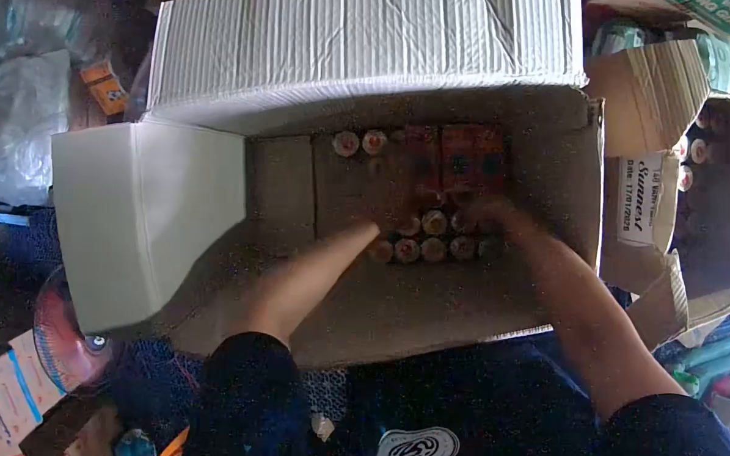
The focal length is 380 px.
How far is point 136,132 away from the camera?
35.2 cm

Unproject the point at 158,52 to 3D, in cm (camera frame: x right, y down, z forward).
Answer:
(-24.1, -18.6, 34.2)

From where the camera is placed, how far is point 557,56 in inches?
12.42

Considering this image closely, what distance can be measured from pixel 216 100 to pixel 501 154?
17.12 inches

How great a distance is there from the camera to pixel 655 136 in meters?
0.365

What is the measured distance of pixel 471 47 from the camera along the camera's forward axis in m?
0.321

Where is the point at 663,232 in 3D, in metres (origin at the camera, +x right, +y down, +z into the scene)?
(0.390, 0.014, 0.381)

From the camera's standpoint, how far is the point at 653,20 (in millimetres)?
613

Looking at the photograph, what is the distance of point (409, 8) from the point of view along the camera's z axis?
1.033 feet

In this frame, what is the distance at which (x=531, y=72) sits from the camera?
32.3 cm

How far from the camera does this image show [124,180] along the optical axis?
0.353m

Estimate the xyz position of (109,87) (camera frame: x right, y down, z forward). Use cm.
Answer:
(-108.5, -53.6, 120.4)

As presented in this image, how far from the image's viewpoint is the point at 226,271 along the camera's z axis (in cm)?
48.5

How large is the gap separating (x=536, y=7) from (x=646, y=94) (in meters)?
0.200
